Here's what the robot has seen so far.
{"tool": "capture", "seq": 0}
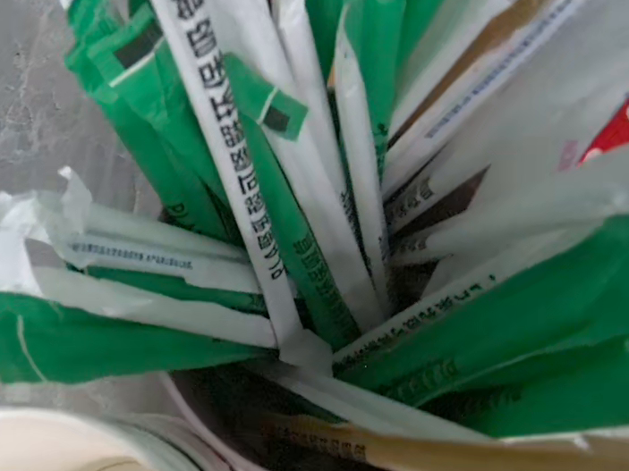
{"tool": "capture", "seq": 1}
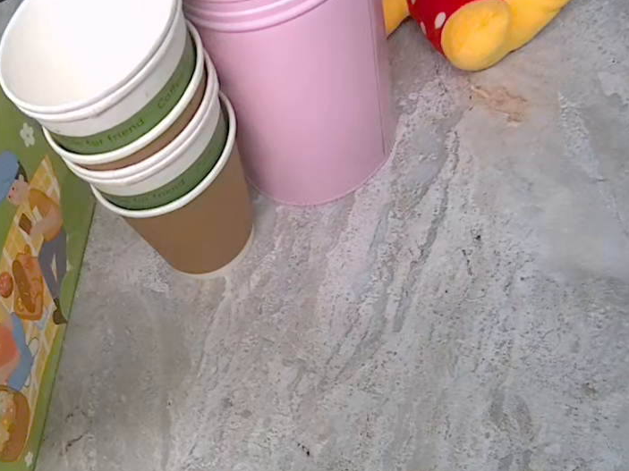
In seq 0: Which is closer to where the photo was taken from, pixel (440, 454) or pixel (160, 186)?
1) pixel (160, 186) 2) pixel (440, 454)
2
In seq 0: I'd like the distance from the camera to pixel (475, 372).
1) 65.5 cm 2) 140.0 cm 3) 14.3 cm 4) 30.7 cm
3
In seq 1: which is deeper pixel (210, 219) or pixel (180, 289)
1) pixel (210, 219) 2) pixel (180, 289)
2
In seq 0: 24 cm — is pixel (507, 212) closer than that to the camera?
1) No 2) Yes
2
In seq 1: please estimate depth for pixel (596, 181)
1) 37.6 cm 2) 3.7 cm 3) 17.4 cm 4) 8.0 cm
1
